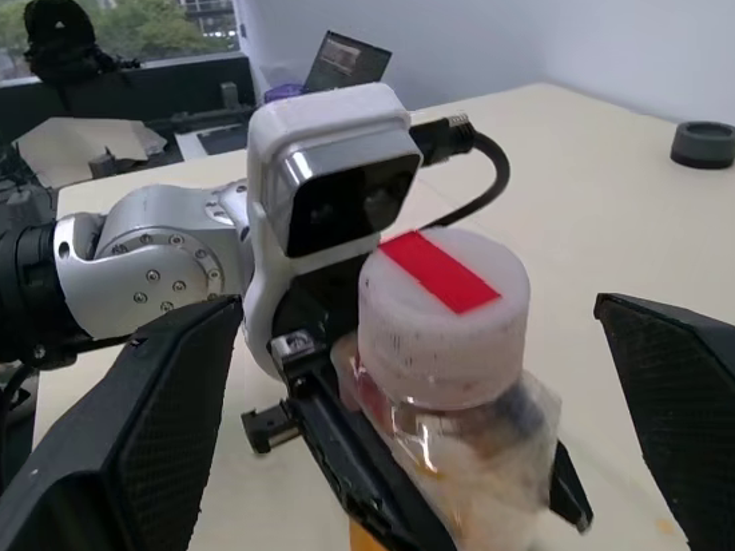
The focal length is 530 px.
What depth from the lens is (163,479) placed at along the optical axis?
0.068m

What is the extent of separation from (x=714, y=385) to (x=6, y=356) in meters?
0.252

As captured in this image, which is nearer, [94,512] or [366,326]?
[94,512]

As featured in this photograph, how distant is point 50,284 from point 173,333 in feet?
0.541

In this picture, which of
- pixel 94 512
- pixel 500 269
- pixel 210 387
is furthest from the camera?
pixel 500 269

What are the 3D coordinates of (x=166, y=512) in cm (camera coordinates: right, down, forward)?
(-2.6, 3.1, 6.9)

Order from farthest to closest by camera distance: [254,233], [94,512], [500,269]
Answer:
[254,233] > [500,269] > [94,512]

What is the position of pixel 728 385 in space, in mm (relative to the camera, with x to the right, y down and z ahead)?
(46, 14, 68)

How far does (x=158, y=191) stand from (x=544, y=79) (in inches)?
30.27

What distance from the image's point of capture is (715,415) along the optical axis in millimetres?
70

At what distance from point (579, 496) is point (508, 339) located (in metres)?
0.060

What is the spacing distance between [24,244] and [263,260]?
0.117 m

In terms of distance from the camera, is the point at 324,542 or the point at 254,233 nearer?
the point at 254,233

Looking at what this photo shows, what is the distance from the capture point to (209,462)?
0.086 metres

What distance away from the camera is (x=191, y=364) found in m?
0.077

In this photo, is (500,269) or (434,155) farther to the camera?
(434,155)

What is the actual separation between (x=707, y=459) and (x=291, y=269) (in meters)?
0.126

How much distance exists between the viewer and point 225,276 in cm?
22.3

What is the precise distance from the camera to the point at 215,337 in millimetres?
88

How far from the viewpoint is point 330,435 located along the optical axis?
0.444 feet

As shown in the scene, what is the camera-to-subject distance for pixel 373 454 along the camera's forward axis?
4.92 inches

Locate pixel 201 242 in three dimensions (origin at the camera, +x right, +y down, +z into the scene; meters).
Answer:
(-0.067, -0.013, 0.211)

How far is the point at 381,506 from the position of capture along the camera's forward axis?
0.385ft
